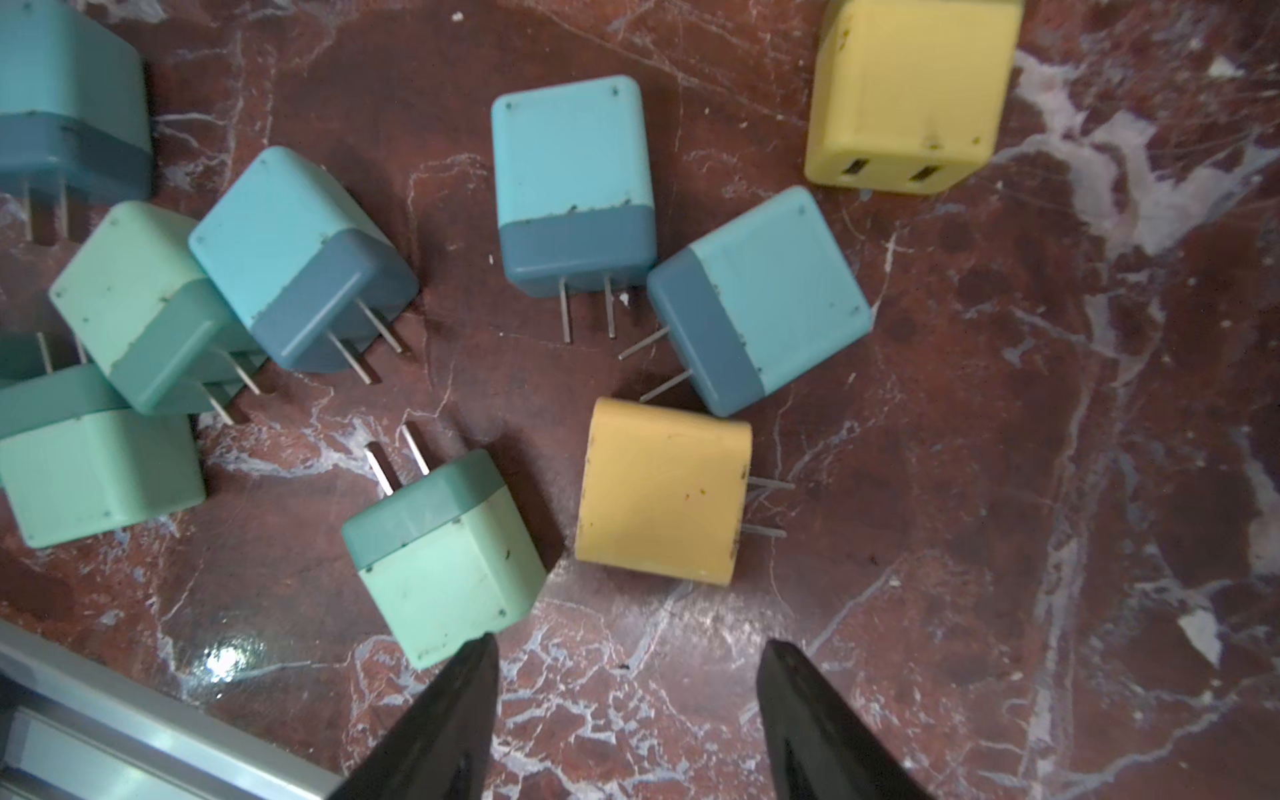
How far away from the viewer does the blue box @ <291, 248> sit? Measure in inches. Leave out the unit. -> 4.8
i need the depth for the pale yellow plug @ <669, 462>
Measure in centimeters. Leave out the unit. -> 11.7
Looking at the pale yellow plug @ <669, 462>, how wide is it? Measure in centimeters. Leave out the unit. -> 4.2
